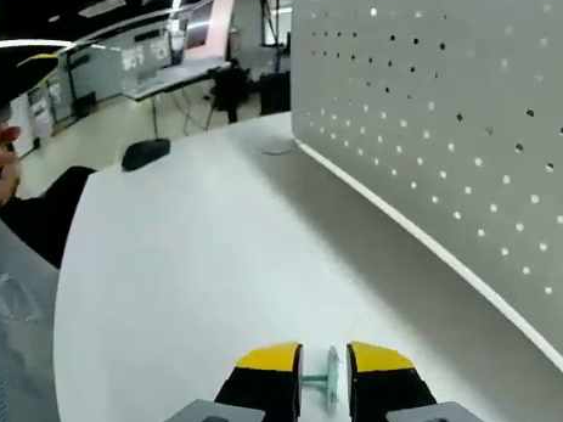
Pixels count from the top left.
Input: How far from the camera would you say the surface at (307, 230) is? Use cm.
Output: 24.7 centimetres
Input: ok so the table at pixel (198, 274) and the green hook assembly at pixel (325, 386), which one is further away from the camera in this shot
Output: The table
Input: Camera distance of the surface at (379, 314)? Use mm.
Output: 168 millimetres
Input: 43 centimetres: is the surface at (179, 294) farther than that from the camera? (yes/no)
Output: No
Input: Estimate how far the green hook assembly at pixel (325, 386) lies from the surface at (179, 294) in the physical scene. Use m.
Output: 0.135 metres
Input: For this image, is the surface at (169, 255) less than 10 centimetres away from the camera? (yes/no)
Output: No
